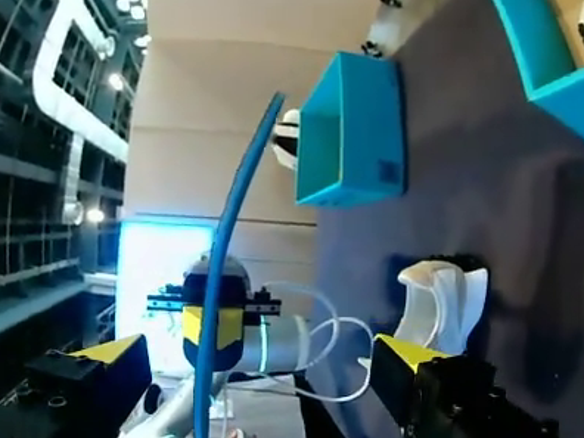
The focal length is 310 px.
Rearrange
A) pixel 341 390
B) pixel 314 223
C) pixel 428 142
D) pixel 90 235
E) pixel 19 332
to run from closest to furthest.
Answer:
pixel 428 142 → pixel 341 390 → pixel 314 223 → pixel 19 332 → pixel 90 235

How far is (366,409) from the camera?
62.3cm

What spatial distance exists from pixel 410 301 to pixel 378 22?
101.88 inches

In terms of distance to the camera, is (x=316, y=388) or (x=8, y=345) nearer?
(x=316, y=388)

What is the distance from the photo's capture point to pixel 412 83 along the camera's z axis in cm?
56.6

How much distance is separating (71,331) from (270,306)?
23.529 ft

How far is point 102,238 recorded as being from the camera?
5.920m

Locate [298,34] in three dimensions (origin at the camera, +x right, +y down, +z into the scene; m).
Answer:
(0.086, -1.490, 2.203)

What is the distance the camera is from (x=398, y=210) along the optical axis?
0.618m

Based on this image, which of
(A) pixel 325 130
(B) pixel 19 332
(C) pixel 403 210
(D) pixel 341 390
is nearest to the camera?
(C) pixel 403 210

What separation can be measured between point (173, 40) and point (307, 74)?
1.129m

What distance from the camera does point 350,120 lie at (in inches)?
22.71

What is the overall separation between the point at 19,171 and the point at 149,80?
151.13 inches

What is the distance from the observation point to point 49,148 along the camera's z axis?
4.449 metres

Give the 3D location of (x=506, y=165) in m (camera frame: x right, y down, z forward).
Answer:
(0.287, -0.071, 0.338)

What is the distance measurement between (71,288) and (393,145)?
6435 mm

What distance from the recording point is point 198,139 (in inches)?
84.00

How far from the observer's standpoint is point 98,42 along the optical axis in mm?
4243

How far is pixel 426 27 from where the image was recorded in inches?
19.33

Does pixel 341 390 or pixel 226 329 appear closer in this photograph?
pixel 226 329

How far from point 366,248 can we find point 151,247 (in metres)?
1.625

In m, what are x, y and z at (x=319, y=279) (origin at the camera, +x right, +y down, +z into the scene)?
(0.100, 0.216, 1.102)
